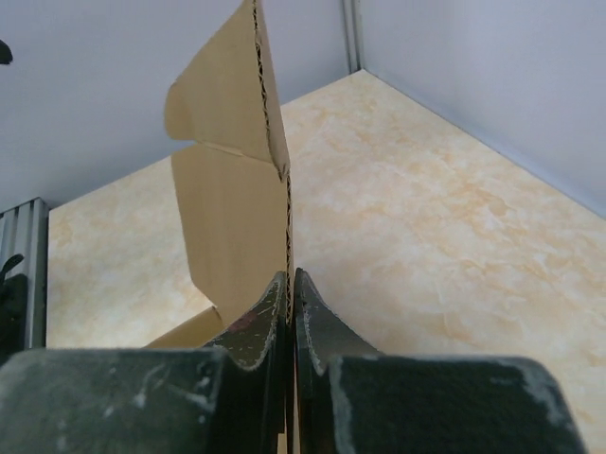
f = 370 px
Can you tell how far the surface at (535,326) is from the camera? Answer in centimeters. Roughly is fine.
roughly 39 cm

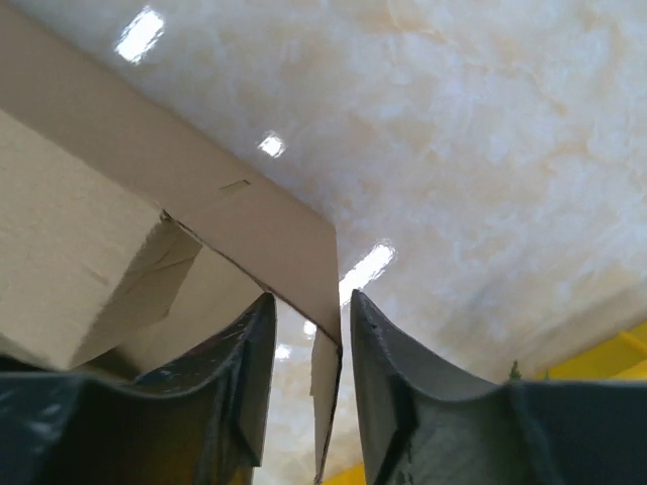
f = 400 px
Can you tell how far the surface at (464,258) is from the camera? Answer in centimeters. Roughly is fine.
roughly 30 cm

